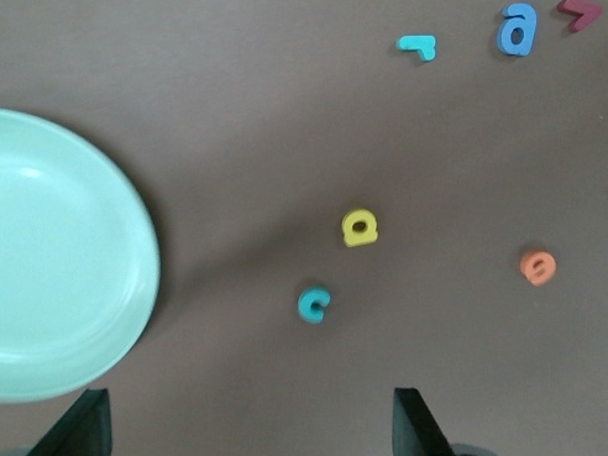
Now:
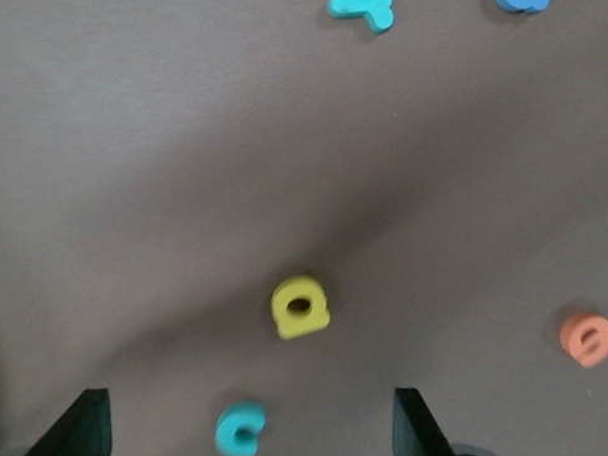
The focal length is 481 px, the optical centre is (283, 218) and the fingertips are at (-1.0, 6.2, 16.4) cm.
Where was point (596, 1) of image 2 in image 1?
[559, 52]
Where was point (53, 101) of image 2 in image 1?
[218, 77]
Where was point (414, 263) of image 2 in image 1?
[432, 207]
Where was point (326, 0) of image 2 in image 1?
[396, 40]
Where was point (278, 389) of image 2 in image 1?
[340, 279]
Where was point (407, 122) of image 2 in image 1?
[436, 118]
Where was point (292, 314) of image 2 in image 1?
[354, 231]
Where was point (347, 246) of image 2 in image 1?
[392, 192]
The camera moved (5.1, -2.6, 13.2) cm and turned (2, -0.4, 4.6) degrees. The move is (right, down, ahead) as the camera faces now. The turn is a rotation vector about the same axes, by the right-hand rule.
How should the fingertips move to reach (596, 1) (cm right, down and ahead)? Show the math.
Same point in image 1: (559, 52)
Lens distortion: small
With the camera's turn undone = (559, 52) rotated by (-2, 0.4, -4.6) degrees = (547, 49)
Disparity in x = 547 - 596 = -49 px
Pixels from centre = 547 - 283 = 264 px
Depth = (focal length · move right - pixels from centre · move ahead) / disparity = (481 · 5.1 - 264 · 13.2) / (-49) = (2453.1 - 3484.8) / (-49) = -1031.7 / (-49) = 21.1 cm
Right of the camera ≈ 14.0 cm
Down from the camera ≈ -9.6 cm
From the fingertips = (right, down, depth) - fingertips = (14.0, -9.6, 21.1) - (-1.0, 6.2, 16.4) = (15.0, -15.8, 4.7) cm
Is that point where the fingertips would close? no
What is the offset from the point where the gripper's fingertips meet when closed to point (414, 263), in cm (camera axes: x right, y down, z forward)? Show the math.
Same point in image 1: (432, 207)
Lens distortion: small
With the camera's turn undone = (432, 207) rotated by (-2, 0.4, -4.6) degrees = (435, 212)
Disparity in y = 212 - 263 = -51 px
Pixels from centre = 212 - 218 = -6 px
Depth = (focal length · move down - pixels from centre · move ahead) / disparity = (481 · (-2.6) - (-6) · 13.2) / (-51) = (-1250.6 - (-79.2)) / (-51) = -1171.4 / (-51) = 23.0 cm
Right of the camera = (x - centre x) · depth / focal length = (414 - 283) · 23.0 / 481 = 6.3 cm
Down from the camera = (y - centre y) · depth / focal length = (263 - 218) · 23.0 / 481 = 2.2 cm
From the fingertips = (right, down, depth) - fingertips = (6.3, 2.2, 23.0) - (-1.0, 6.2, 16.4) = (7.3, -4.0, 6.6) cm
Is that point where the fingertips would close? no
